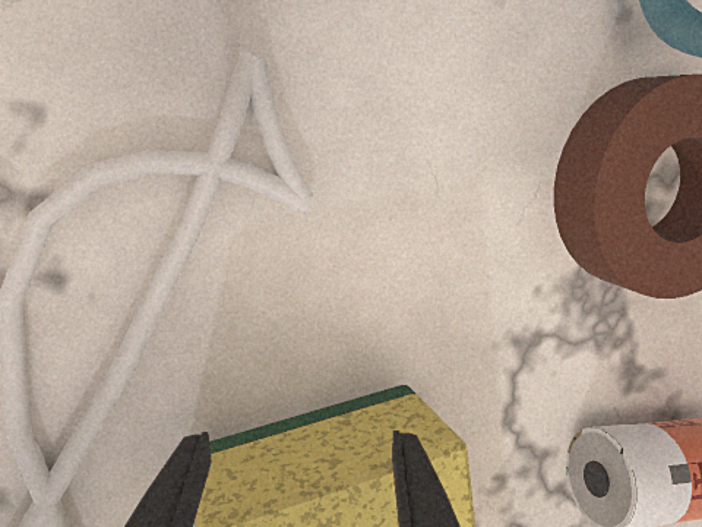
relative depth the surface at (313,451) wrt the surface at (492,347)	-37 mm
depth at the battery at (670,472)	200 mm
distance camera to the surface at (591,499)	213 mm
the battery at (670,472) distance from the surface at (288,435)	122 mm
